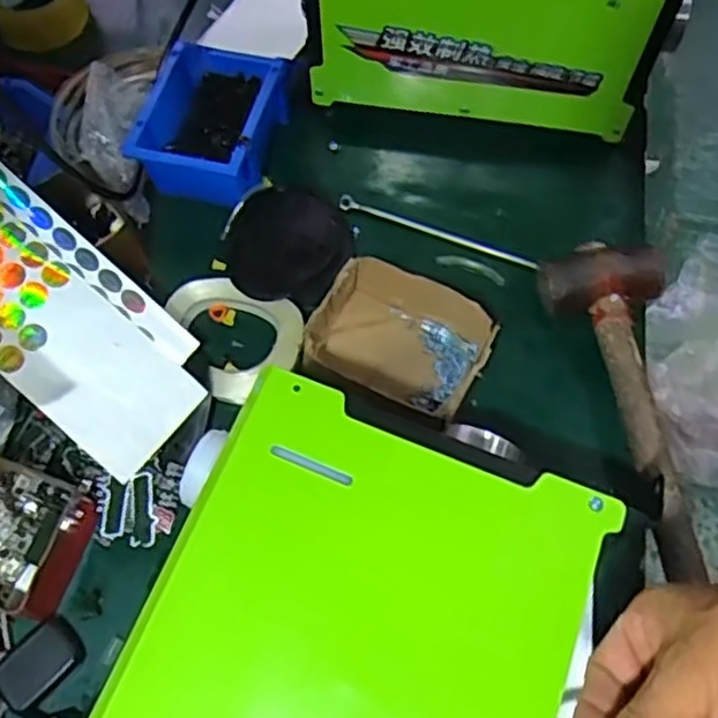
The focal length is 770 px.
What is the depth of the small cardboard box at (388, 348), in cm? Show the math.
Edge pixels: (317, 306), (483, 369)
Actual span ≈ 14.6 cm
Span in pixels = √((483 − 317)² + (369 − 306)²) = 178 px
Distance from the camera = focal length × actual span / span in pixels = 770 × 14.6 / 178 = 63.2 cm
